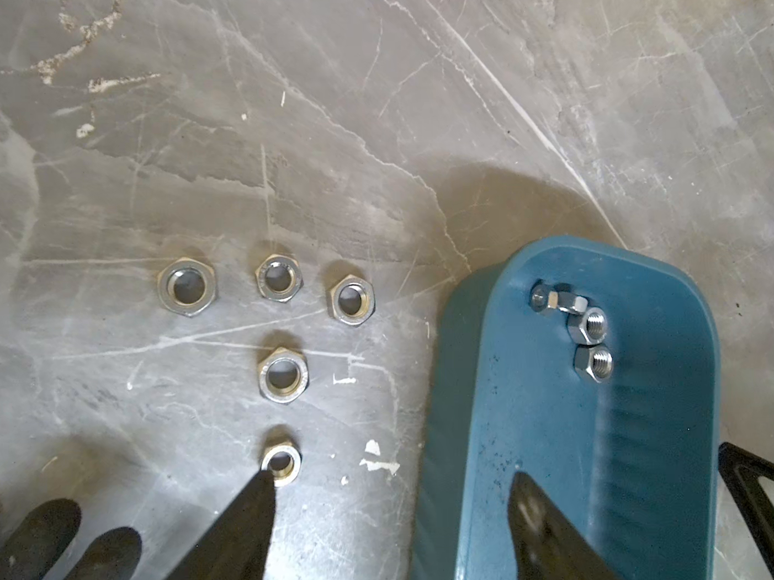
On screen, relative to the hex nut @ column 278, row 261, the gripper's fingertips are lower.
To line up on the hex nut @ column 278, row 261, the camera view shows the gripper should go up.
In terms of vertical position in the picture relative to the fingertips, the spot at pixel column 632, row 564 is further down.
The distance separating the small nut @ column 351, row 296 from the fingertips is 4.7 inches.
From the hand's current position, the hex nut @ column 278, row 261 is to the left.
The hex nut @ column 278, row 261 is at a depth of 7.2 inches.
